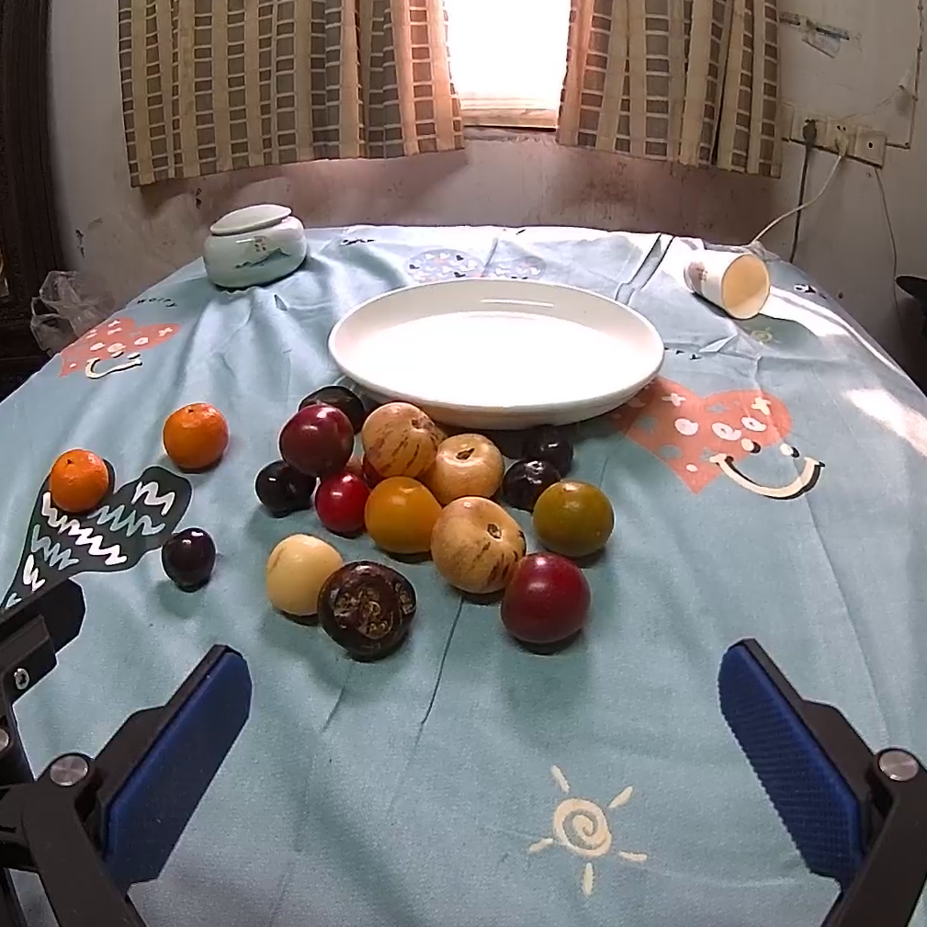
Operator: Which vertical edge of the frame is the closest one to the paper cup at 731,282, right or left?
Robot: Right
Operator: If paint floods the photo upward from the bottom, does the dark wrinkled fruit at 368,605 stay clear of it longer than the paper cup at 731,282?
Robot: No
